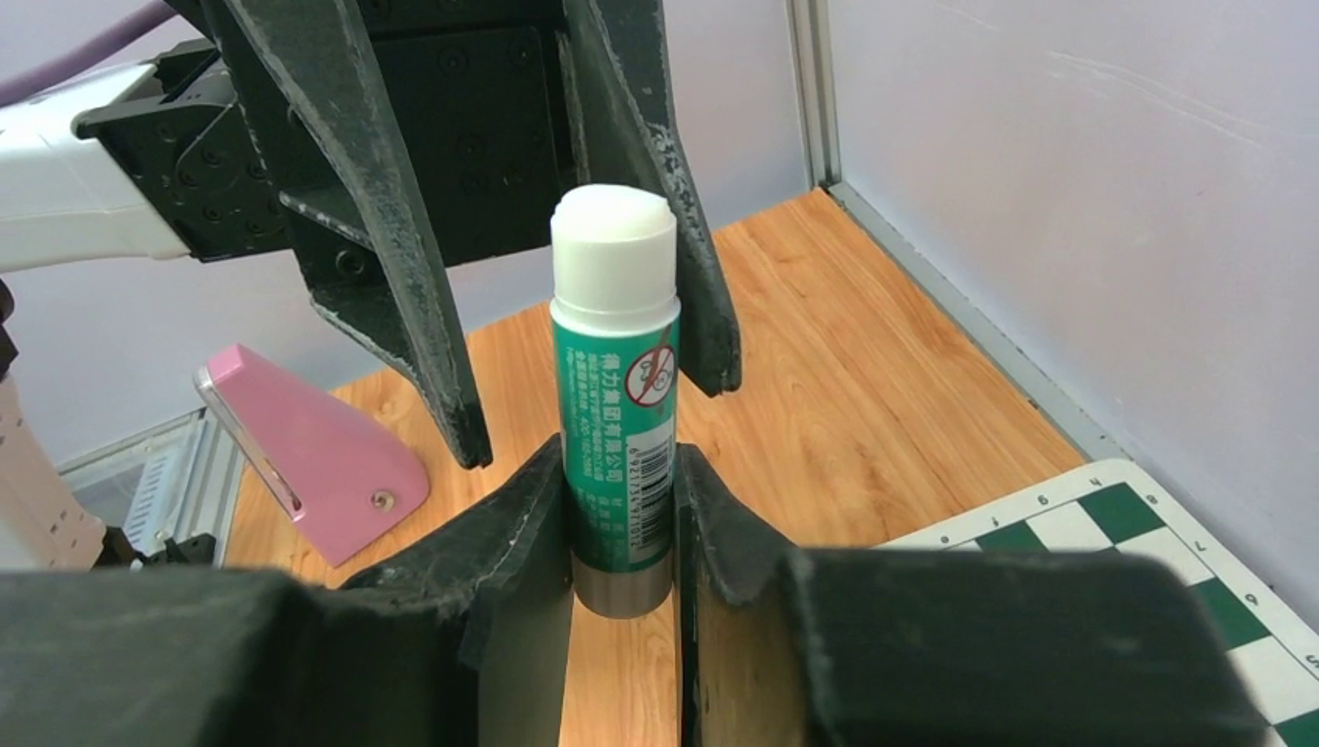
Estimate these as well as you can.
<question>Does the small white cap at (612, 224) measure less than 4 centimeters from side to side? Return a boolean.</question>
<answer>True</answer>
